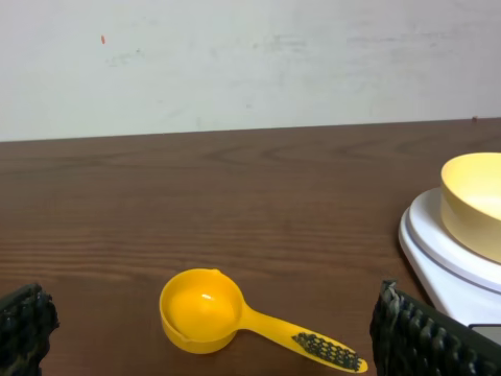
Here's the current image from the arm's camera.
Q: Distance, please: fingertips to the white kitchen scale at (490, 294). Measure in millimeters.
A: 265 millimeters from the fingertips.
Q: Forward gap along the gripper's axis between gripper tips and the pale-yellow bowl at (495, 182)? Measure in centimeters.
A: Roughly 20.5 centimeters.
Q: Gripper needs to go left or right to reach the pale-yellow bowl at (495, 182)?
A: Hmm, right.
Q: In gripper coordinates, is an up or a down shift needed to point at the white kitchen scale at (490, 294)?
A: Go down.
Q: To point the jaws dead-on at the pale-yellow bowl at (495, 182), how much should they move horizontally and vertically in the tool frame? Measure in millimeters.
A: Shift 254 millimeters to the right and 57 millimeters down.
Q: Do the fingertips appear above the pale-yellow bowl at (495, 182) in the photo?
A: No.
